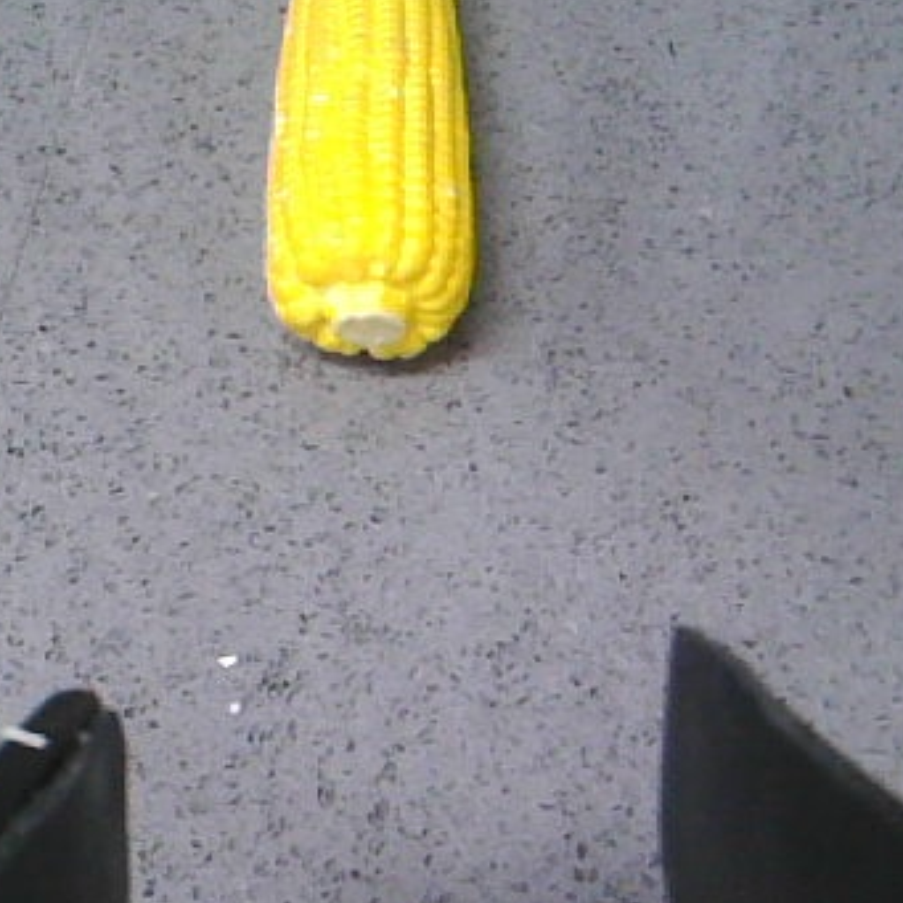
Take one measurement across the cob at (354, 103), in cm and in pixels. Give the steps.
True size ≈ 4.8 cm
Endpoints: (276, 103), (464, 103)
Size in pixels = 464 - 276 = 188 px
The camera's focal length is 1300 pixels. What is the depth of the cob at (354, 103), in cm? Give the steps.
Depth = focal length * true size / size in pixels = 1300 * 4.8 / 188 = 33.2 cm
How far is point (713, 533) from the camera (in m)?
0.304
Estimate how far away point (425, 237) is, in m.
0.302
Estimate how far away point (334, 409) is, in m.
0.324
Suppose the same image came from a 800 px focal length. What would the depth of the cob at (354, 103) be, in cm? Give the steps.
Depth = focal length * true size / size in pixels = 800 * 4.8 / 188 = 20.4 cm
